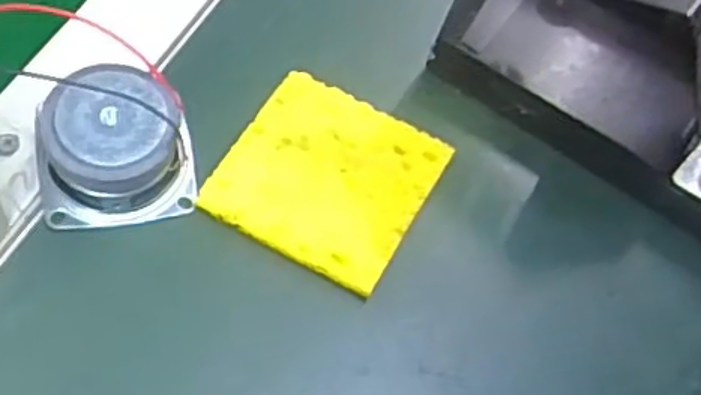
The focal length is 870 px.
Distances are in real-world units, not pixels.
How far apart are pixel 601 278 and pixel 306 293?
100mm

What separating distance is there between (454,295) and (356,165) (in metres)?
0.06

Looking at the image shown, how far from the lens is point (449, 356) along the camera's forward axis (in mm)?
281

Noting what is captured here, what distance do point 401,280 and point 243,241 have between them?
2.11 inches

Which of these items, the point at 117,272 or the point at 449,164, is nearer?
the point at 117,272

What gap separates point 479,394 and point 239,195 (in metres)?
0.10

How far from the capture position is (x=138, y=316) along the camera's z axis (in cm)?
27.4

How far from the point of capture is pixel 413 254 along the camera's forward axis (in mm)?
293

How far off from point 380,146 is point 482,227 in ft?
0.15

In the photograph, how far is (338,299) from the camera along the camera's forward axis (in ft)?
0.93

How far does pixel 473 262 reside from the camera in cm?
29.8

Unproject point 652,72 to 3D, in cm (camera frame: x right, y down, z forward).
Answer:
(10.6, -4.4, 32.9)

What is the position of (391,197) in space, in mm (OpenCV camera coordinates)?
(13, 0, 300)

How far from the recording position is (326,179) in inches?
11.75

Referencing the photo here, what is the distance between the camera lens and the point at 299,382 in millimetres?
279

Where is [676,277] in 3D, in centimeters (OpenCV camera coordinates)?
(10.7, 2.7, 30.3)

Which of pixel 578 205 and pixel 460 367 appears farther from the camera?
pixel 578 205

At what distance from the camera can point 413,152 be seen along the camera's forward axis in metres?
0.31

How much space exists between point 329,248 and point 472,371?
0.06m

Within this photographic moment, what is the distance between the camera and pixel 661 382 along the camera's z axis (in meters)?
0.29
